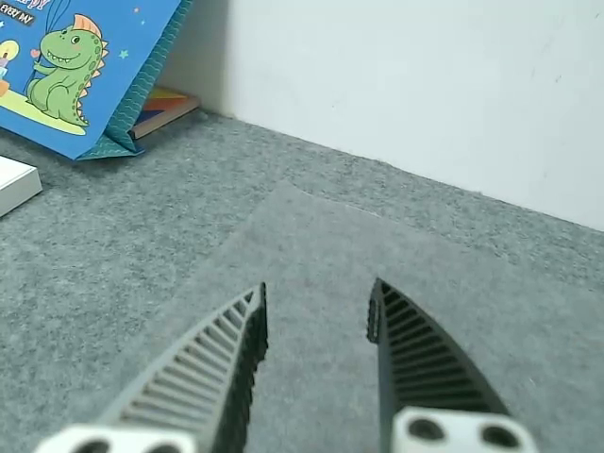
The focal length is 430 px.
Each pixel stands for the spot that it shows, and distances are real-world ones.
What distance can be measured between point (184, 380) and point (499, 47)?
402 mm

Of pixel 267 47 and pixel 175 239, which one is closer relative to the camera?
pixel 175 239

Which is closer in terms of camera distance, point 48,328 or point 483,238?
point 48,328

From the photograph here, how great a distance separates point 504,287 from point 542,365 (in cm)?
7.2

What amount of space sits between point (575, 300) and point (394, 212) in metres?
0.161

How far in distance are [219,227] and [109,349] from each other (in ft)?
0.429

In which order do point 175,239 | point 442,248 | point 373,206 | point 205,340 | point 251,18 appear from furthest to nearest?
point 251,18 > point 373,206 > point 442,248 > point 175,239 > point 205,340

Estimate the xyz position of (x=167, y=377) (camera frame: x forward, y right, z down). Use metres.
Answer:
(0.089, -0.028, 0.032)

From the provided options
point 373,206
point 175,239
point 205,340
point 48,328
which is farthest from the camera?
point 373,206

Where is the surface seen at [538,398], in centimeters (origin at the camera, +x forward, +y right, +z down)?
(26.4, 14.7, 10.7)

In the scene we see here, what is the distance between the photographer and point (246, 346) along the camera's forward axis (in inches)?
3.98

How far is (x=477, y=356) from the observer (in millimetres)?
283

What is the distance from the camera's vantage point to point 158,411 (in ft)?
0.266

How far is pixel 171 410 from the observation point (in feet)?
0.265

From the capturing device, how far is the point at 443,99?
0.420m

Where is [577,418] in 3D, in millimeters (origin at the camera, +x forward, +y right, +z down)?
(256, 167, 116)

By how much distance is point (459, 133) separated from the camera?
1.412ft

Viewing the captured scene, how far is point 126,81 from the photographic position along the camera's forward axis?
37.5cm

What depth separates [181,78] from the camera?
1.691 feet

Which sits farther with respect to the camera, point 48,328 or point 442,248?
point 442,248

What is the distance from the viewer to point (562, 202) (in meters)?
0.426

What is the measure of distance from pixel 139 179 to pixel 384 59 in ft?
0.859

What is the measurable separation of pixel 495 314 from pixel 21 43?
0.470 meters
